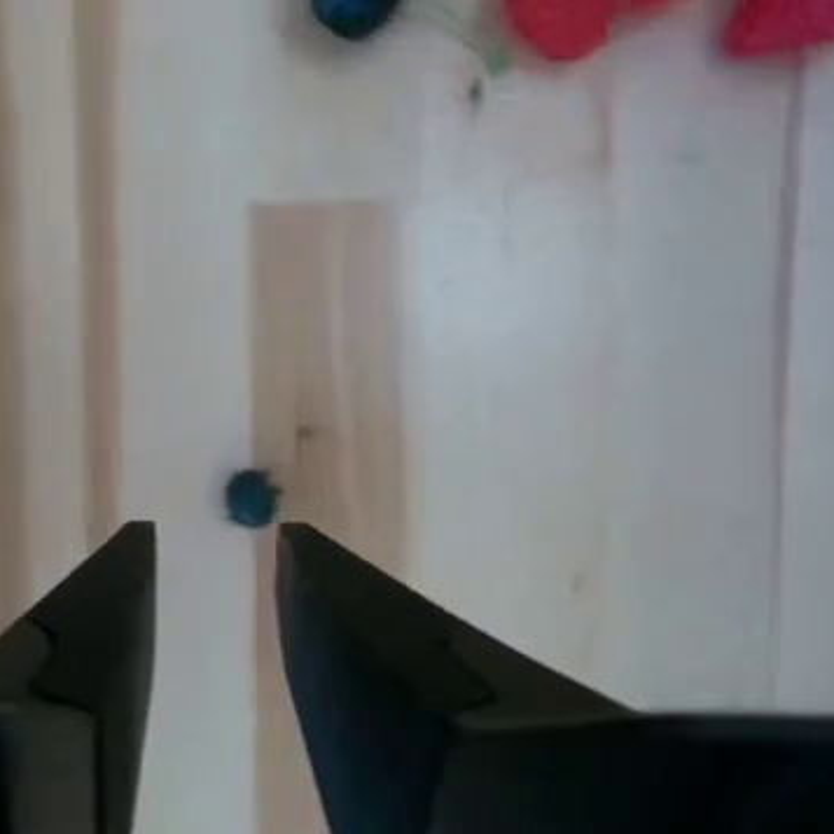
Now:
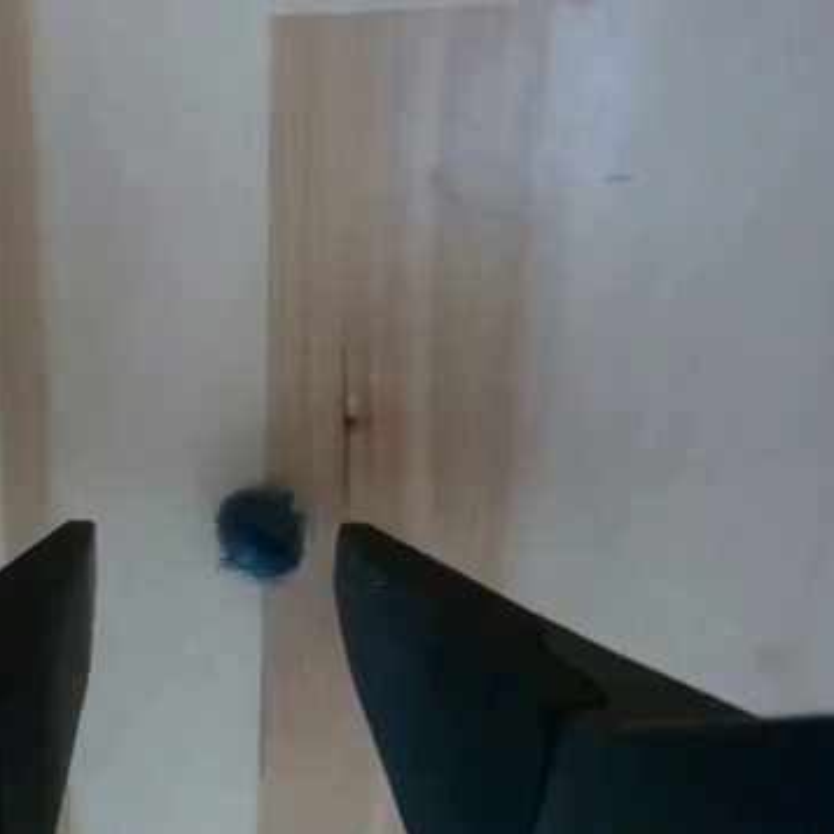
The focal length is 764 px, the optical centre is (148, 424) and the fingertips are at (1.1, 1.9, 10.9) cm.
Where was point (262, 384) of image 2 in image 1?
[248, 411]
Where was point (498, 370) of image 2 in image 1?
[393, 404]
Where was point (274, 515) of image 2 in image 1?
[257, 487]
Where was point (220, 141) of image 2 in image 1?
[222, 276]
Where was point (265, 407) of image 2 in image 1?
[249, 424]
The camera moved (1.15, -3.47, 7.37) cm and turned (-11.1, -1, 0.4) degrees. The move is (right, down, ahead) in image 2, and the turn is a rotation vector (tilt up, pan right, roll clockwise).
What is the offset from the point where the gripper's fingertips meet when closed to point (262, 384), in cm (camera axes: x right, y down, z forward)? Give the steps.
Same point in image 1: (248, 411)
Lens distortion: small
With the camera's turn undone = (248, 411) rotated by (11.1, 1, -0.4) degrees = (263, 260)
Parallax in y = 260 - 384 = -124 px
Pixels from centre = 260 - 424 = -164 px
Depth = (focal length * move down - pixels from centre * move ahead) / parallax = (764 * (-3.47) - (-164) * 7.37) / (-124) = (-2651.08 - (-1208.68)) / (-124) = -1442.4 / (-124) = 11.6 cm
Right of the camera = (x - centre x) * depth / focal length = (262 - 148) * 11.6 / 764 = 1.7 cm
Down from the camera = (y - centre y) * depth / focal length = (384 - 424) * 11.6 / 764 = -0.6 cm
Offset = (right, down, depth) - fingertips = (1.7, -0.6, 11.6) - (1.1, 1.9, 10.9) = (0.6, -2.5, 0.7) cm
Between the fingers? no
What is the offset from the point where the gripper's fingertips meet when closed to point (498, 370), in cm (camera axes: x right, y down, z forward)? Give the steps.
Same point in image 1: (393, 404)
Lens distortion: small
With the camera's turn undone = (393, 404) rotated by (11.1, 1, -0.4) degrees = (413, 251)
Parallax in y = 251 - 370 = -119 px
Pixels from centre = 251 - 424 = -173 px
Depth = (focal length * move down - pixels from centre * move ahead) / parallax = (764 * (-3.47) - (-173) * 7.37) / (-119) = (-2651.08 - (-1275.01)) / (-119) = -1376.07 / (-119) = 11.6 cm
Right of the camera = (x - centre x) * depth / focal length = (498 - 148) * 11.6 / 764 = 5.3 cm
Down from the camera = (y - centre y) * depth / focal length = (370 - 424) * 11.6 / 764 = -0.8 cm
Offset = (right, down, depth) - fingertips = (5.3, -0.8, 11.6) - (1.1, 1.9, 10.9) = (4.2, -2.7, 0.7) cm
Between the fingers? no
